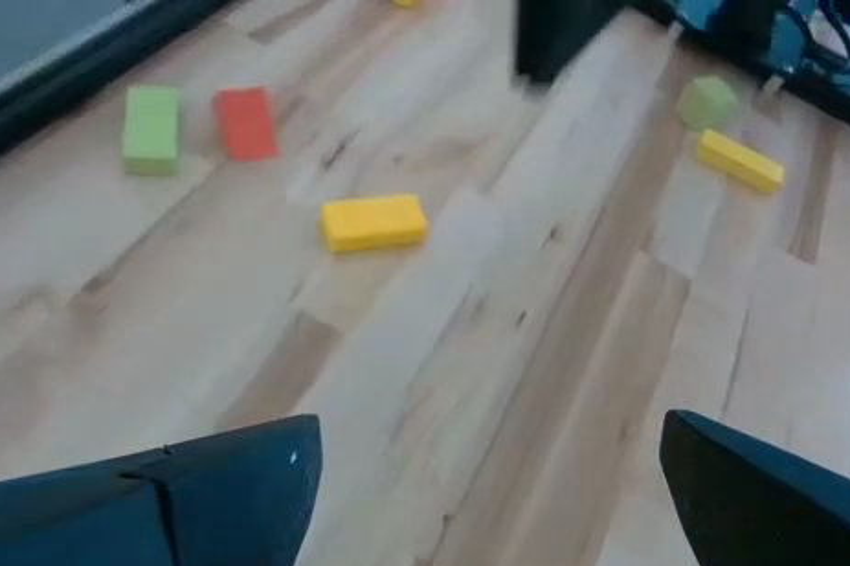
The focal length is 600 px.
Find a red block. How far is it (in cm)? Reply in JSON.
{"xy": [239, 103], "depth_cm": 37.9}
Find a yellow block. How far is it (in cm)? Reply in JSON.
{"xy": [724, 155], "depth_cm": 48.3}
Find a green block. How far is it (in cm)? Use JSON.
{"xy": [153, 101], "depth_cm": 36.8}
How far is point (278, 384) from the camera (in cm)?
31.3
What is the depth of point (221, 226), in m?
0.352
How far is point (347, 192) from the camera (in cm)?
38.8
